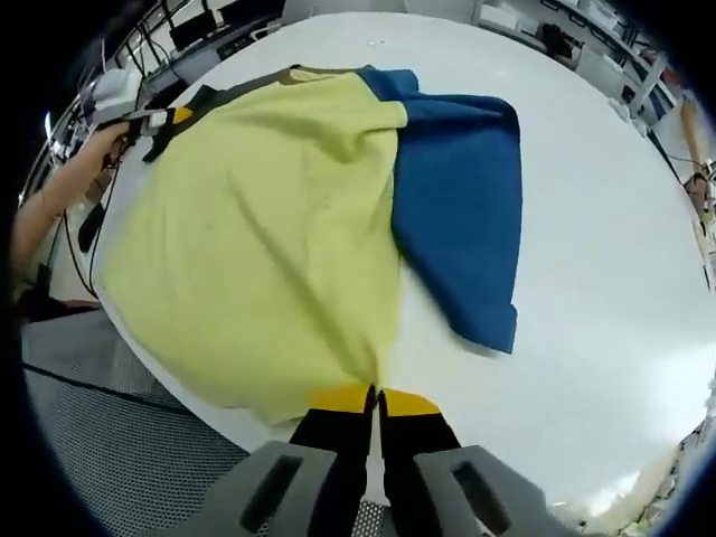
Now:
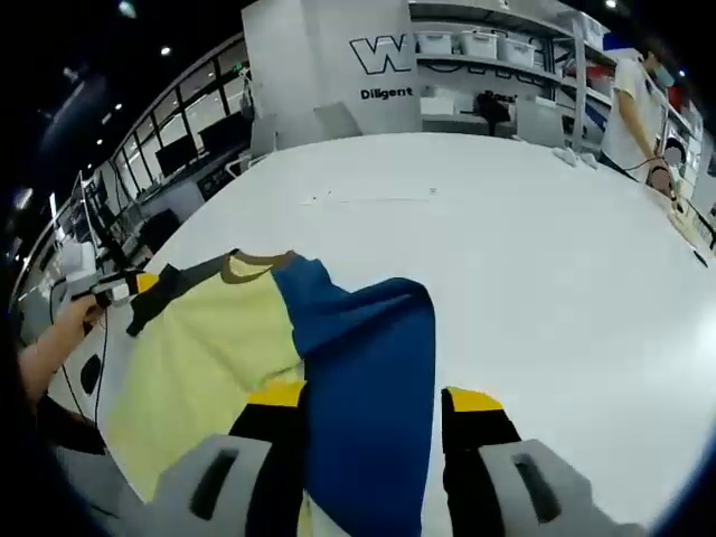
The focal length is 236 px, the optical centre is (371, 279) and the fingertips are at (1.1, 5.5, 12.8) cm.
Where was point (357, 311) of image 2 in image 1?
[453, 107]
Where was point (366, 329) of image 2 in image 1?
[457, 125]
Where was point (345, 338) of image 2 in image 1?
[438, 124]
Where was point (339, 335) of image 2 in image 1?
[435, 119]
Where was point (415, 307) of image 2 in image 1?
[502, 126]
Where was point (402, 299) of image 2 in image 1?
[493, 114]
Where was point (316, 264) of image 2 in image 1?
[402, 73]
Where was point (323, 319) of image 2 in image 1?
[422, 102]
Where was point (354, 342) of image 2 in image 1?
[444, 133]
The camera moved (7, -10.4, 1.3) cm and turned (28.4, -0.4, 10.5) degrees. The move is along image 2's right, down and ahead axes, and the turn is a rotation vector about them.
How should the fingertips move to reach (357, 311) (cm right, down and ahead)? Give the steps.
Same point in image 1: (453, 107)
Lens distortion: too large to triangulate
Estimated depth ≈ 21.4 cm
Right of the camera = (x − centre x) × depth ÷ focal length = (357 − 371) × 21.4 ÷ 236 = -1.3 cm
Down from the camera = (y − centre y) × depth ÷ focal length = (311 − 279) × 21.4 ÷ 236 = 2.9 cm
From the fingertips = (right, down, depth) − fingertips = (-1.3, 2.9, 21.4) − (1.1, 5.5, 12.8) = (-2.4, -2.6, 8.6) cm
Between the fingers? no
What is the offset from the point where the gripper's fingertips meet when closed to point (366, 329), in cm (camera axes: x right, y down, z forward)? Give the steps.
Same point in image 1: (457, 125)
Lens distortion: too large to triangulate
Estimated depth ≈ 20.5 cm
Right of the camera = (x − centre x) × depth ÷ focal length = (366 − 371) × 20.5 ÷ 236 = -0.4 cm
Down from the camera = (y − centre y) × depth ÷ focal length = (329 − 279) × 20.5 ÷ 236 = 4.3 cm
From the fingertips = (right, down, depth) − fingertips = (-0.4, 4.3, 20.5) − (1.1, 5.5, 12.8) = (-1.5, -1.2, 7.7) cm
Between the fingers? no
